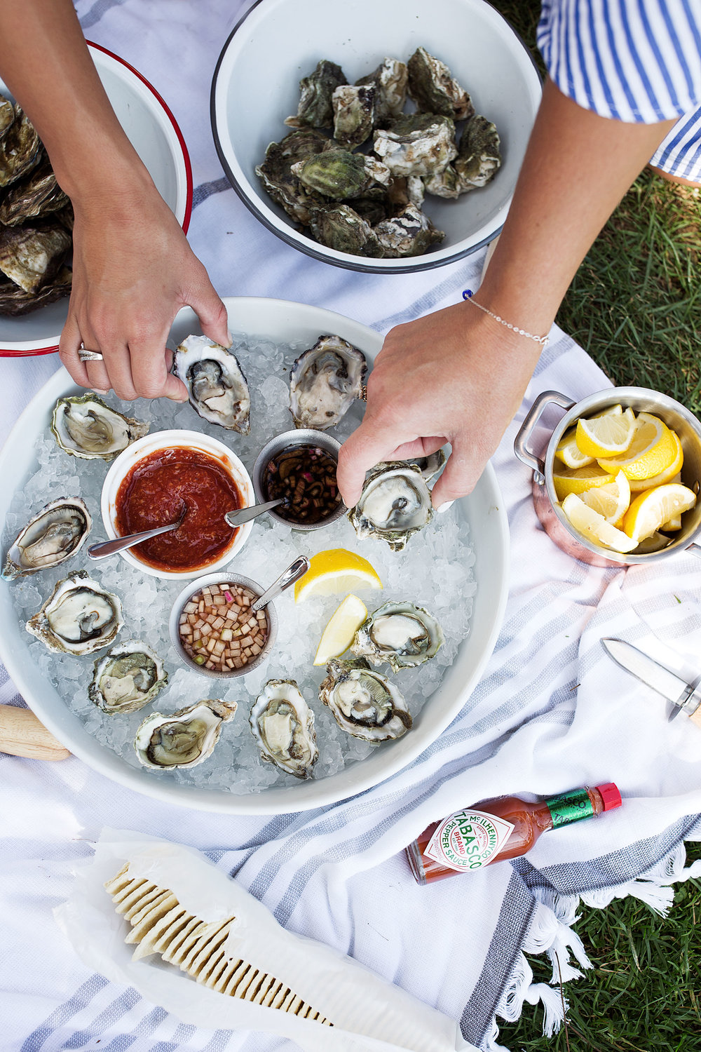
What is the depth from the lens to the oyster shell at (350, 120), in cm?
76.3
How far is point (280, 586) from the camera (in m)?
0.709
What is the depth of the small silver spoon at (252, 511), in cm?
69.5
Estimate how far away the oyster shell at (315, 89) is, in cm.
77.3
